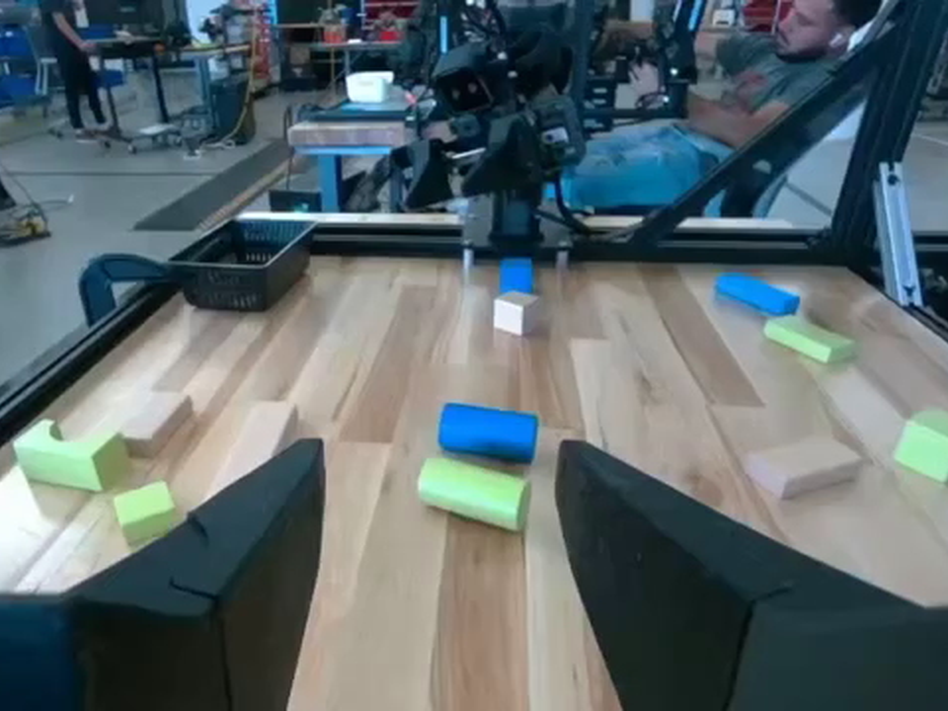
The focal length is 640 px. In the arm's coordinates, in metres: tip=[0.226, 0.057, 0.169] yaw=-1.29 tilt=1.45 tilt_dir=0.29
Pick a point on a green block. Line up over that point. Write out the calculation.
Green block: pixel (939, 437)
Where the gripper would land: below the picture
Gap right in the picture ≈ 0.313 m
Gap up in the picture ≈ 0.235 m
Picture right, in the arm's axes = (cos(yaw), sin(yaw)) = (cos(-1.29), sin(-1.29)) = (0.277, -0.961)
Picture up, in the arm's axes = (-sin(yaw), cos(yaw)) = (0.961, 0.277)
Move = gap right × picture right + gap up × picture up = 0.313 × (0.277, -0.961) + 0.235 × (0.961, 0.277) = (0.313, -0.236) m
Goal = tip + move = (0.226, 0.057) + (0.313, -0.236) = (0.539, -0.179) m
Length of the move = √(0.313² + (-0.236)²) = 0.392 m
Already lined up (within 0.02 m)? 0.392 ≥ 0.02, so no
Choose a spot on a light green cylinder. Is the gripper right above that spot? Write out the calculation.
Light green cylinder: pixel (482, 494)
Where the gripper would land: below the picture
Gap right in the picture ≈ 0.031 m
Gap up in the picture ≈ 0.202 m
Picture right, in the arm's axes = (cos(yaw), sin(yaw)) = (cos(-1.29), sin(-1.29)) = (0.277, -0.961)
Picture up, in the arm's axes = (-sin(yaw), cos(yaw)) = (0.961, 0.277)
Move = gap right × picture right + gap up × picture up = 0.031 × (0.277, -0.961) + 0.202 × (0.961, 0.277) = (0.203, 0.026) m
Goal = tip + move = (0.226, 0.057) + (0.203, 0.026) = (0.429, 0.083) m
Length of the move = √(0.203² + 0.026²) = 0.205 m
Lined up (within 0.02 m)? 0.205 ≥ 0.02, so no
